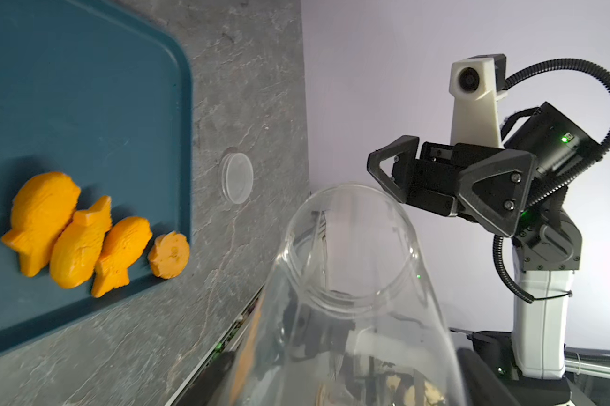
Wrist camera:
the orange fish at <44, 206> offset from gripper (L/R): 17.9cm left
remaining end effector advance to the orange fish at <44, 206>: 10.5cm
left or right from the gripper to the blue tray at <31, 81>: Left
hand-cam up/down offset from the tool axis to the blue tray: 5.6cm up
